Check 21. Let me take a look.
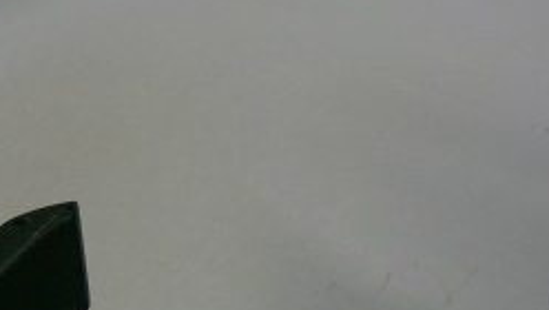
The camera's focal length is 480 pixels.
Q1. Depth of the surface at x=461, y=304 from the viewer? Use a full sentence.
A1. In this image, the depth of the surface at x=461, y=304 is roughly 13.5 cm.

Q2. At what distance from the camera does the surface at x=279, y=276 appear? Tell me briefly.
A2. The surface at x=279, y=276 sits 15.6 cm from the camera.

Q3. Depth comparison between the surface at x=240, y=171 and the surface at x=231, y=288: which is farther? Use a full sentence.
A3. Depth comparison of the surface at x=240, y=171 and the surface at x=231, y=288: the farther is the surface at x=240, y=171.

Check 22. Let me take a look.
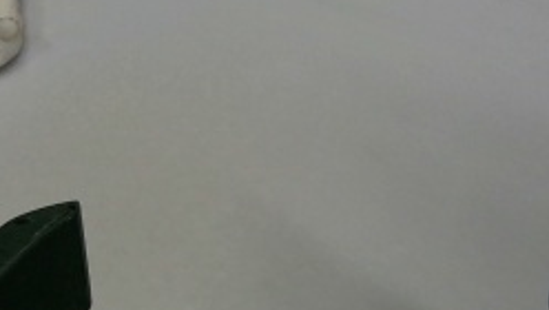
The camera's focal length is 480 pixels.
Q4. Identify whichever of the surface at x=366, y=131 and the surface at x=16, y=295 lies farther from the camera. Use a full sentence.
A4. From the camera's viewpoint, the farther of the surface at x=366, y=131 and the surface at x=16, y=295 is the surface at x=366, y=131.

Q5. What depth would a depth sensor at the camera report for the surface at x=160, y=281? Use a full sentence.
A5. The distance from the camera to the surface at x=160, y=281 is 16.5 cm.

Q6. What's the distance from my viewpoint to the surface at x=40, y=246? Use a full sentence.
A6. The distance between the camera and the surface at x=40, y=246 comes out to 7.6 cm.

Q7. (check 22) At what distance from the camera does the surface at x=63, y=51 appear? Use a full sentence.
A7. In camera coordinates, the surface at x=63, y=51 has a depth of 27.0 cm.

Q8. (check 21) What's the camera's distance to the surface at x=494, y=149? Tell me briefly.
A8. The surface at x=494, y=149 is at a depth of 16.9 cm.

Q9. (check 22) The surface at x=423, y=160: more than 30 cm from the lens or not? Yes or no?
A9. No.

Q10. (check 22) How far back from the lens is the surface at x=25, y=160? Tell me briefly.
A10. The surface at x=25, y=160 is at a depth of 21.8 cm.

